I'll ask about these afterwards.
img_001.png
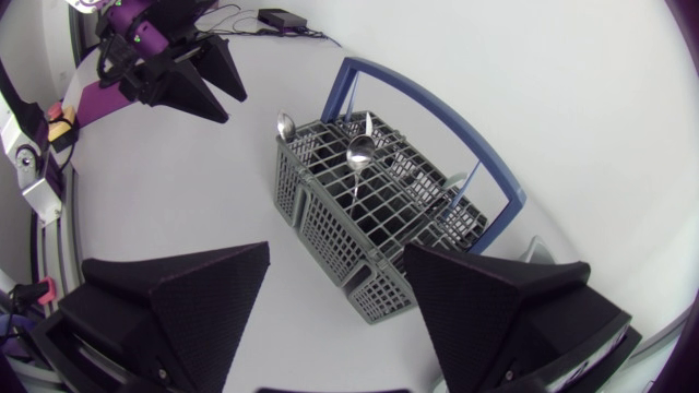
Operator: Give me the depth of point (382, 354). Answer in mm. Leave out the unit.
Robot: 238
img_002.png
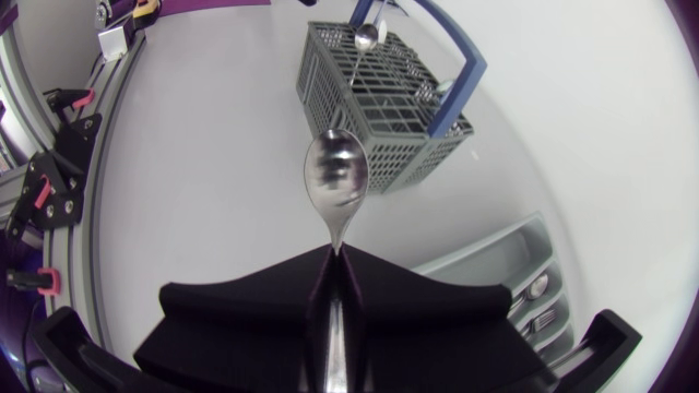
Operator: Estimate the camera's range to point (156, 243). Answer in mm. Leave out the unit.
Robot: 208
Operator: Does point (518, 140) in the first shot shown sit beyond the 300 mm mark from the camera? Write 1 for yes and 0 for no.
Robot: 1
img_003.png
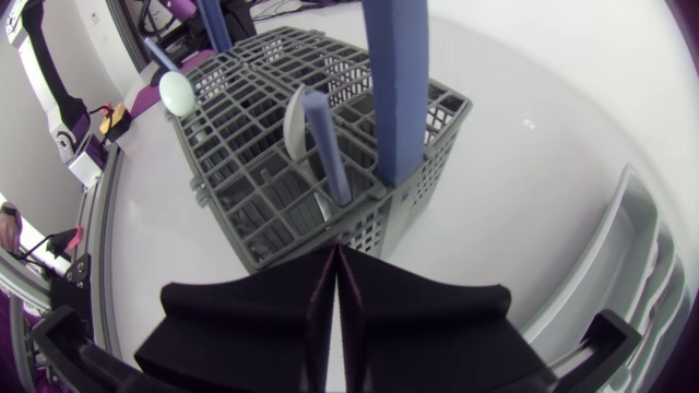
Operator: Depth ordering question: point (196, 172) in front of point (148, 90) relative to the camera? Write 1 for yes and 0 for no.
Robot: 1
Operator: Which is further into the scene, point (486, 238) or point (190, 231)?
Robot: point (190, 231)
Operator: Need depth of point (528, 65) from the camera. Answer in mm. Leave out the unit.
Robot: 391
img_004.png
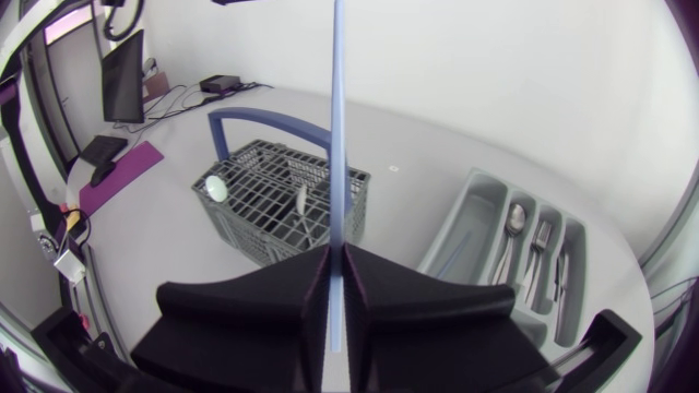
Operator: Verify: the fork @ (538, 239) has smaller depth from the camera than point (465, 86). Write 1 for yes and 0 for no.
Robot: 1
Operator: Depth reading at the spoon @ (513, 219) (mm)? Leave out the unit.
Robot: 367
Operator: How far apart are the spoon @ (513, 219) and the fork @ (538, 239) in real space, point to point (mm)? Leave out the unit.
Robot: 66
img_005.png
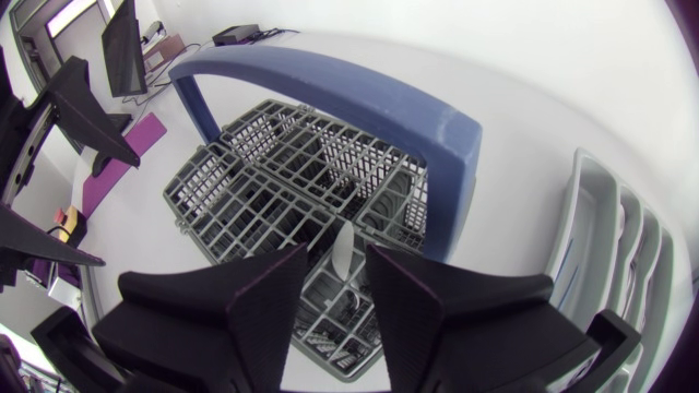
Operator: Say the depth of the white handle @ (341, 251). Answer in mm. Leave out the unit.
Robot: 124
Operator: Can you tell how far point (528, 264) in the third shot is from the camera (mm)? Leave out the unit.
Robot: 171
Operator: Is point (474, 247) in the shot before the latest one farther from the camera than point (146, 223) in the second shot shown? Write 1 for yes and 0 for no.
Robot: 1
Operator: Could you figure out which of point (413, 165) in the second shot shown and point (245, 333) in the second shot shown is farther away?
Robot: point (413, 165) in the second shot shown
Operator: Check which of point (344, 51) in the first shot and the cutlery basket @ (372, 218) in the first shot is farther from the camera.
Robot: point (344, 51) in the first shot
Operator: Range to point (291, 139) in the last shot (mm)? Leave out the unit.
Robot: 201
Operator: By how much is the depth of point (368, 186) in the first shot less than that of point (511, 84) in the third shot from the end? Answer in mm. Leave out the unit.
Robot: 108
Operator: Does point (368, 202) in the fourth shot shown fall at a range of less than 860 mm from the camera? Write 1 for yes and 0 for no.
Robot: 1
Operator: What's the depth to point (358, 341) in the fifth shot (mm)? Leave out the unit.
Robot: 100
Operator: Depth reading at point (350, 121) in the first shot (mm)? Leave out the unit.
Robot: 301
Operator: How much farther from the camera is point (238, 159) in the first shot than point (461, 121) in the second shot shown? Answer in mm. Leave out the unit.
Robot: 122
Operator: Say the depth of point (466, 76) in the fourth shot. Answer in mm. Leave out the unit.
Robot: 555
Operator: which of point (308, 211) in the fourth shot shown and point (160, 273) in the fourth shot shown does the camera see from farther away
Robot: point (160, 273) in the fourth shot shown
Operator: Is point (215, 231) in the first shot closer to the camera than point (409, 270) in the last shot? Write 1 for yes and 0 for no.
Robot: 0
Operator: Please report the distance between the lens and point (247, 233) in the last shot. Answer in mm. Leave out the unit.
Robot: 151
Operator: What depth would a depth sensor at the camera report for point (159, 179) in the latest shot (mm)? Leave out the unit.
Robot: 391
